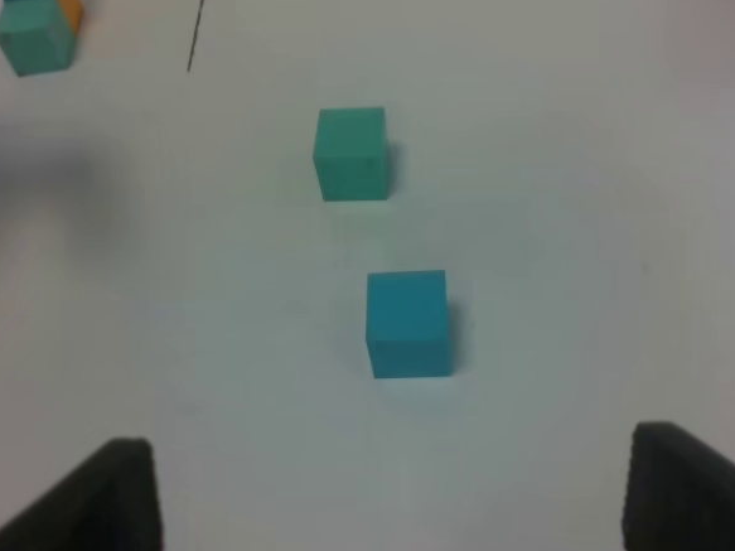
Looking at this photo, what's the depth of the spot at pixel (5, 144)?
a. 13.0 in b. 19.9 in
b. 19.9 in
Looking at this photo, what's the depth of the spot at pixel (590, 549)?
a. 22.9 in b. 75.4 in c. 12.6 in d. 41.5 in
c. 12.6 in
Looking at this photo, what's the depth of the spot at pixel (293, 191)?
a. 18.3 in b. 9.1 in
a. 18.3 in
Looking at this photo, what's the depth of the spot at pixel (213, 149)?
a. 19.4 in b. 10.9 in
a. 19.4 in
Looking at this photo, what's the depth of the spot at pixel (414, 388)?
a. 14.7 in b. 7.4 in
a. 14.7 in
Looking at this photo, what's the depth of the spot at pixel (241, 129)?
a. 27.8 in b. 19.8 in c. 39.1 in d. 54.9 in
b. 19.8 in
